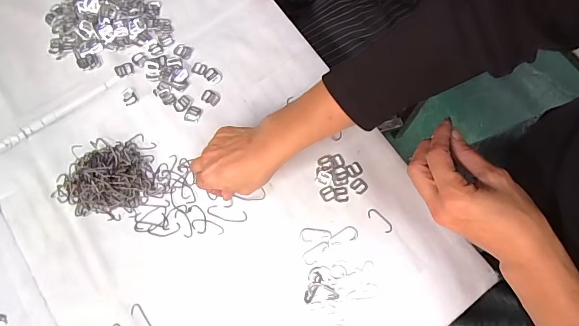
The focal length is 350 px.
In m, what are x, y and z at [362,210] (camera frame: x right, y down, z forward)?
(0.089, 0.058, 0.434)

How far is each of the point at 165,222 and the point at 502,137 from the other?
434 millimetres

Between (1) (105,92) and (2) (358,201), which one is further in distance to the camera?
(1) (105,92)

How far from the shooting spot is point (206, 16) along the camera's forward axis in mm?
514

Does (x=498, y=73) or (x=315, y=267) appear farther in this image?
(x=315, y=267)

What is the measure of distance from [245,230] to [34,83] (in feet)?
1.182

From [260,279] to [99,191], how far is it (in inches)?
8.49

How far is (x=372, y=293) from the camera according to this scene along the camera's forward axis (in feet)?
1.332

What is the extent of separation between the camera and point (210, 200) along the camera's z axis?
439 mm

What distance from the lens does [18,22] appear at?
0.514 metres

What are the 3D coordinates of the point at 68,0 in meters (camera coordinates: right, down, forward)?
(-0.316, -0.232, 0.506)

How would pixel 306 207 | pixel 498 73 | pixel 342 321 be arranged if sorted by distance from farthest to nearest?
pixel 306 207, pixel 342 321, pixel 498 73

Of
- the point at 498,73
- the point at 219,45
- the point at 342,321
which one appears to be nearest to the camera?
the point at 498,73

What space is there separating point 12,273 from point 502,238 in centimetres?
51.9

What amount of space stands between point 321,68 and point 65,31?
0.366 metres

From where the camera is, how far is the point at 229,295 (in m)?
0.409

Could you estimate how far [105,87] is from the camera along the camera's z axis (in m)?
0.483

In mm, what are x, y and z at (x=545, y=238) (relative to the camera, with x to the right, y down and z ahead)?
(190, 56, 262)

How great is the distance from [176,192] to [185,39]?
0.218 m

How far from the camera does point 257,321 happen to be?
404mm

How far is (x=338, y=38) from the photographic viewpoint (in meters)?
0.569

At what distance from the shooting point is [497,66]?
290 millimetres

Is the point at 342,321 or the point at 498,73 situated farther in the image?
the point at 342,321
